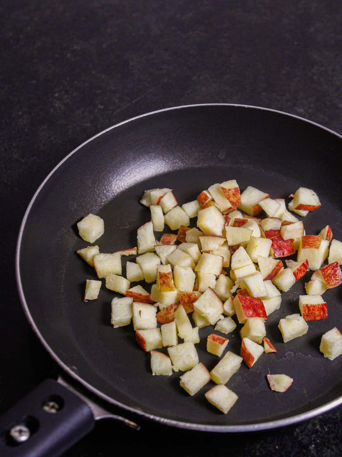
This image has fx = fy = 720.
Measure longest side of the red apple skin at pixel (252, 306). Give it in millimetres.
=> 21
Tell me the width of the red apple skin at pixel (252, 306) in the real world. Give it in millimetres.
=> 13
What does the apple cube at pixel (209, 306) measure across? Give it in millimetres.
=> 16
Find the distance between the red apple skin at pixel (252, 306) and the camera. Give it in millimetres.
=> 405
